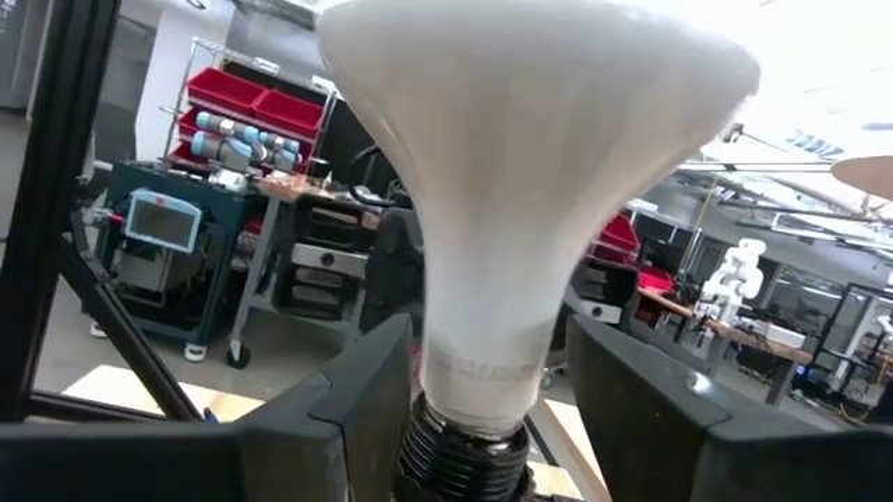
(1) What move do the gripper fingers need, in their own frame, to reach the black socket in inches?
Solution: 0.3 inches left; 1.3 inches down; 0.4 inches back.
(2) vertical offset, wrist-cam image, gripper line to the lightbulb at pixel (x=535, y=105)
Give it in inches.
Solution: 2.1 inches up.
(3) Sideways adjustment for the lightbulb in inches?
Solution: 0.2 inches right.
